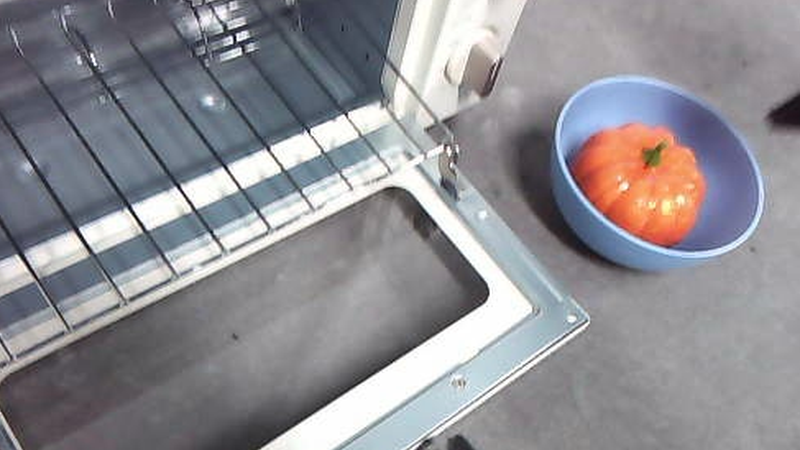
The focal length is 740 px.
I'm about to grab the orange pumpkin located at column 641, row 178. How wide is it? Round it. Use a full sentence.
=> The physical width of the orange pumpkin located at column 641, row 178 comes out to 8 centimetres.
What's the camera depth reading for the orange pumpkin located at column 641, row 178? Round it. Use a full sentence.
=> Seen from the camera, the orange pumpkin located at column 641, row 178 lies at a depth of 44 centimetres.
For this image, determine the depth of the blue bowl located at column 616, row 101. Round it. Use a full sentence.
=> The blue bowl located at column 616, row 101 is at a depth of 49 centimetres.
